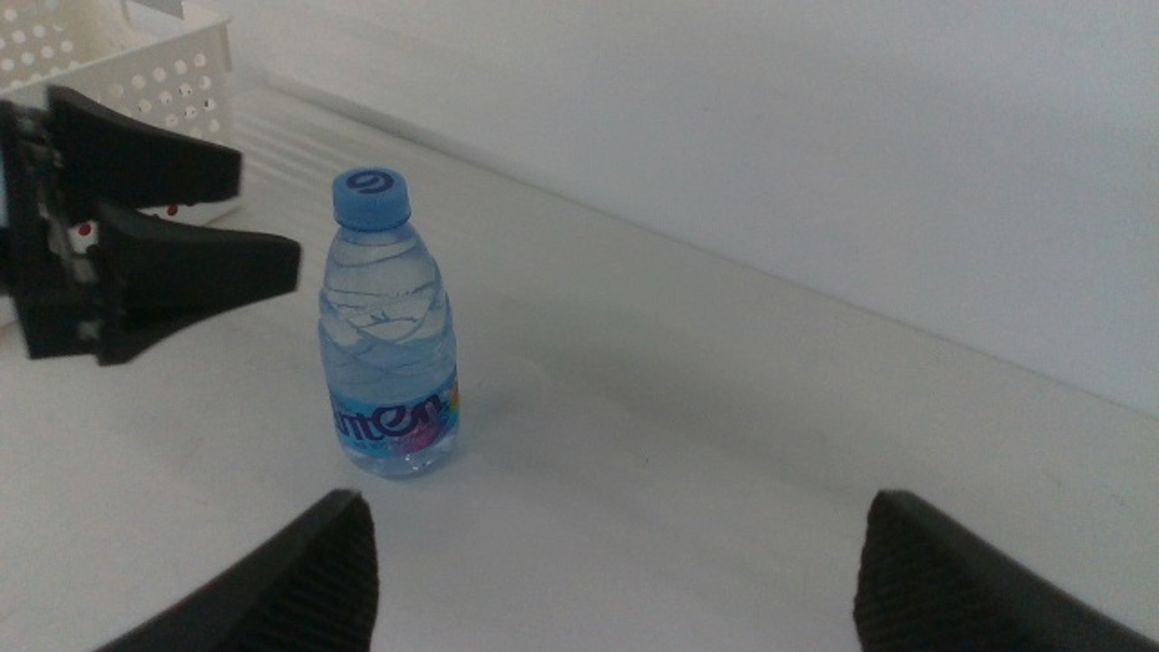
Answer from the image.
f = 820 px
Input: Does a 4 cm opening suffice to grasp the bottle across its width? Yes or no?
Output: No
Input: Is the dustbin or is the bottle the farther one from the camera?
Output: The dustbin
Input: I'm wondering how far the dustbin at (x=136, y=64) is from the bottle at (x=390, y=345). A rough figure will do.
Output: 28 cm
